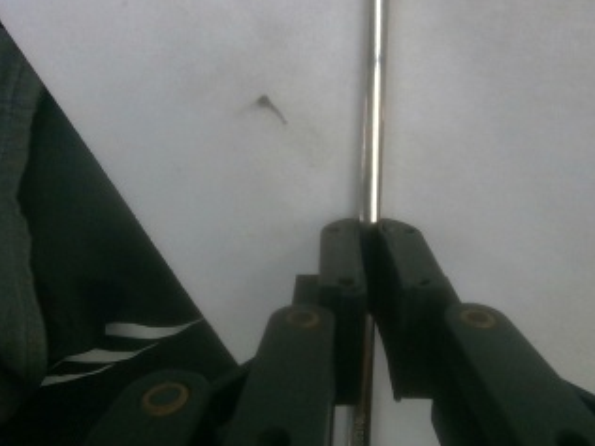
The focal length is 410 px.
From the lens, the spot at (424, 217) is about 0.106 m away.
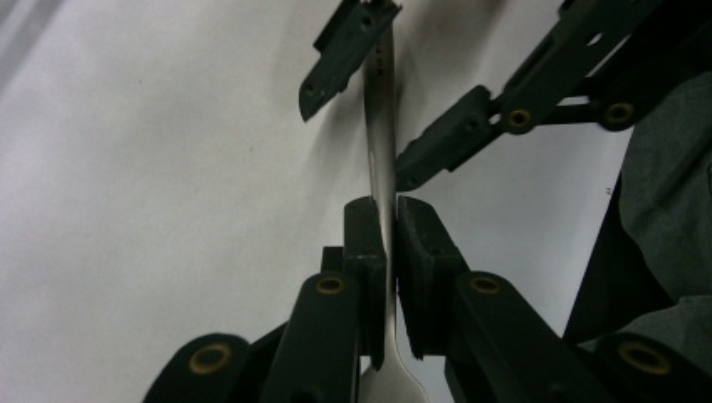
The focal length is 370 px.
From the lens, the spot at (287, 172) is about 0.139 m away.
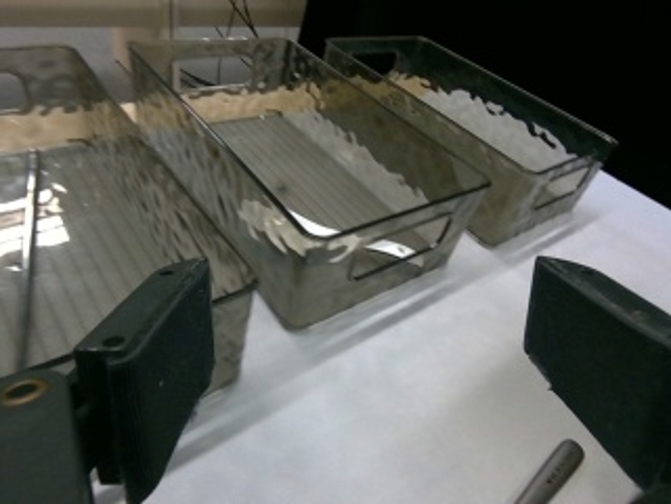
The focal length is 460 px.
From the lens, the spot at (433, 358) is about 0.283 m away.
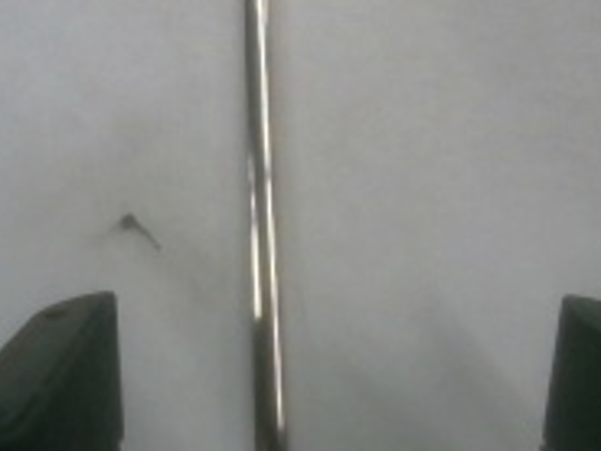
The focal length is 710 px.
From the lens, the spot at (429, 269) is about 0.132 m away.
